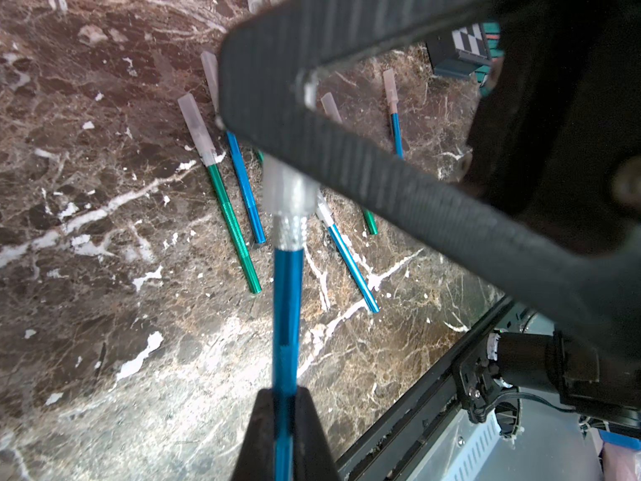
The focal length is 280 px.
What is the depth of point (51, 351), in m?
0.148
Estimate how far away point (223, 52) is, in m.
0.047
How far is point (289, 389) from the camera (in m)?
0.081
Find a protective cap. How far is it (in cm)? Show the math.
Position in the image: (199, 133)
Endpoints: (183, 96), (212, 164)
Apparent size = √((212 - 183)² + (164 - 96)²) = 74 px
True size ≈ 5.0 cm
Distance from the camera = focal length · true size / apparent size = 280 · 5.0 / 74 = 18.9 cm
